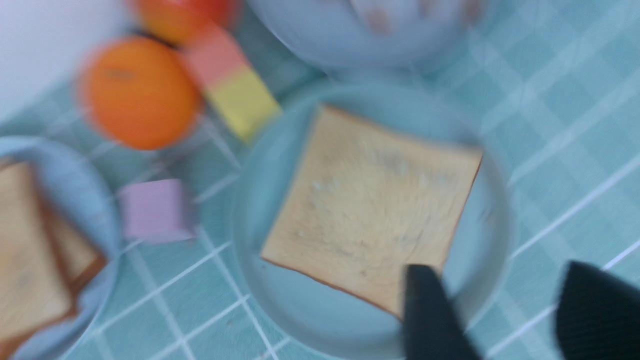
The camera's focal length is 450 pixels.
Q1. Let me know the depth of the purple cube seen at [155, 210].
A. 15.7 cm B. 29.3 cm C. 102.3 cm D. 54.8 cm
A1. B

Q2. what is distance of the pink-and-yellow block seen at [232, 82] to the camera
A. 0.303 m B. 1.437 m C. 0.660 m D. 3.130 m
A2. A

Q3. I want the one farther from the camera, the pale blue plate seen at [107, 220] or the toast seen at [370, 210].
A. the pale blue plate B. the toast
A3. A

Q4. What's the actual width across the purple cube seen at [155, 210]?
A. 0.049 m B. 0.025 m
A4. A

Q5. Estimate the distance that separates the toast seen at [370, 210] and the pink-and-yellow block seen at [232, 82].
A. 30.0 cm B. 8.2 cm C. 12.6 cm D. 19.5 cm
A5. C

